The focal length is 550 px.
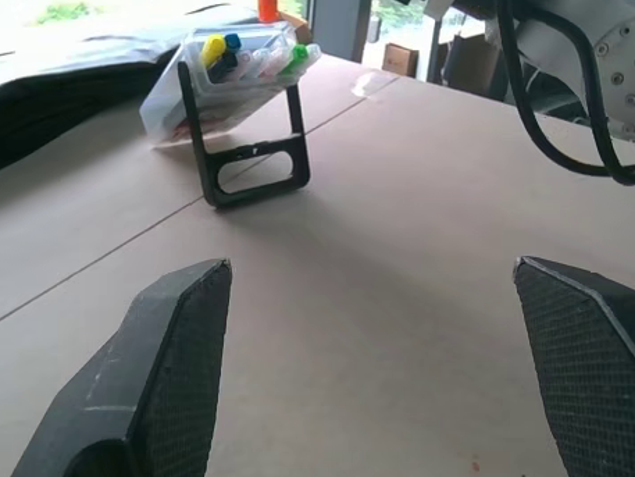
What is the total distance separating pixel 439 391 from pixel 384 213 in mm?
157

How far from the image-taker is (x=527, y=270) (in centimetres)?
9.9

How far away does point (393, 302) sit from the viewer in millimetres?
295

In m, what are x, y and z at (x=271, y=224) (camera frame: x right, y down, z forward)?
(-0.029, -0.009, 0.353)

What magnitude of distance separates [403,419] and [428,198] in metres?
0.203

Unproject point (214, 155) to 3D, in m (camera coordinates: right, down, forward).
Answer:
(-0.065, -0.053, 0.350)

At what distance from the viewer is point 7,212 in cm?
32.9

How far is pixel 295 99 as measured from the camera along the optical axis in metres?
0.375

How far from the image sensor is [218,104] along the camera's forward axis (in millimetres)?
355

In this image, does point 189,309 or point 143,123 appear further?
point 143,123

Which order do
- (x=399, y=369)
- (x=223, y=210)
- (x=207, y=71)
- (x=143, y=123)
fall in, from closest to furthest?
(x=399, y=369) → (x=207, y=71) → (x=223, y=210) → (x=143, y=123)

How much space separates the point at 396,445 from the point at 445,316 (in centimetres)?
8.9

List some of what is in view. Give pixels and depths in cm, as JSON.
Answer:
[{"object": "pen holder", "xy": [243, 96], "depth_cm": 35.0}]

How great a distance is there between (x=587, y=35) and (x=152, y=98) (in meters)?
0.284

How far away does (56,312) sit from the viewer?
265mm

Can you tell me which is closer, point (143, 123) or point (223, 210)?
point (223, 210)

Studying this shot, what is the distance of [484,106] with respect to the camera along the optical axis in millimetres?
587

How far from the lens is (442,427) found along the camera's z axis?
229mm
